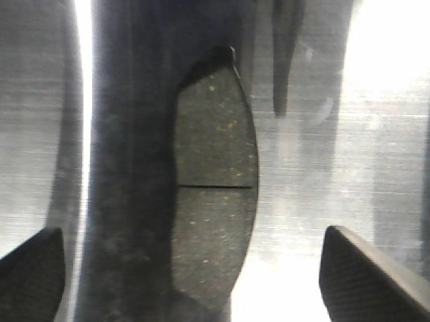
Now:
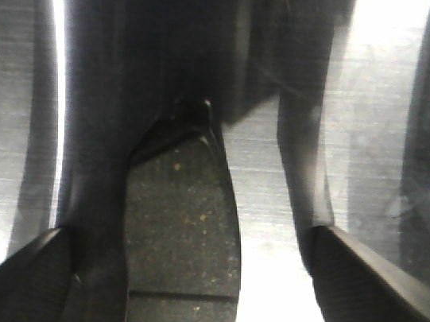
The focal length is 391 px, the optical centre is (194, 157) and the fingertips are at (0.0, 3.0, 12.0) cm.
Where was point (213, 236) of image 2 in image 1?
[237, 140]
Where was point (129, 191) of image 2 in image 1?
[178, 108]
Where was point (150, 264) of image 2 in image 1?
[193, 163]
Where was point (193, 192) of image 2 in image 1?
[223, 107]
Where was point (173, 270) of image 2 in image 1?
[209, 167]
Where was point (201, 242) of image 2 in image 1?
[229, 145]
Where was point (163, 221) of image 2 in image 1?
[202, 130]
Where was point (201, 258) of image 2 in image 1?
[229, 157]
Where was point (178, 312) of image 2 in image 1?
[213, 201]
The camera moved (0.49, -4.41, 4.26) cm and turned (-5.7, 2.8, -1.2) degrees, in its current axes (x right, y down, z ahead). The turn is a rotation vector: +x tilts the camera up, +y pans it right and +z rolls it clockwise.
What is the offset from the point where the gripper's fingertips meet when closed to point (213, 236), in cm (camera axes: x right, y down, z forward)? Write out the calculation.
Same point in image 1: (237, 140)
Lens distortion: small
With the camera's turn undone = (237, 140) rotated by (5.7, -2.8, 1.2) degrees = (219, 102)
Shift in y = 102 − 236 = -134 px
Pixels from centre = 102 − 157 = -55 px
Depth = (focal length × move down − pixels from centre × move ahead) ÷ shift = (391 × (-4.41) − (-55) × 4.26) ÷ (-134) = (-1724.31 − (-234.3)) ÷ (-134) = -1490.01 ÷ (-134) = 11.1 cm
Right of the camera = (x − centre x) × depth ÷ focal length = (213 − 194) × 11.1 ÷ 391 = 0.5 cm
Down from the camera = (y − centre y) × depth ÷ focal length = (236 − 157) × 11.1 ÷ 391 = 2.2 cm
Offset = (right, down, depth) − fingertips = (0.5, 2.2, 11.1) − (0.0, 3.0, 12.0) = (0.5, -0.8, -0.9) cm
Is that point where the fingertips would close? maybe
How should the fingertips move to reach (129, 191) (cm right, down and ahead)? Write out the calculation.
Same point in image 1: (178, 108)
Lens distortion: small
With the camera's turn undone = (178, 108) rotated by (5.7, -2.8, 1.2) degrees = (160, 67)
Shift in y = 67 − 191 = -124 px
Pixels from centre = 67 − 157 = -90 px
Depth = (focal length × move down − pixels from centre × move ahead) ÷ shift = (391 × (-4.41) − (-90) × 4.26) ÷ (-124) = (-1724.31 − (-383.4)) ÷ (-124) = -1340.91 ÷ (-124) = 10.8 cm
Right of the camera = (x − centre x) × depth ÷ focal length = (129 − 194) × 10.8 ÷ 391 = -1.8 cm
Down from the camera = (y − centre y) × depth ÷ focal length = (191 − 157) × 10.8 ÷ 391 = 0.9 cm
Offset = (right, down, depth) − fingertips = (-1.8, 0.9, 10.8) − (0.0, 3.0, 12.0) = (-1.8, -2.1, -1.2) cm
Is that point where the fingertips would close? no
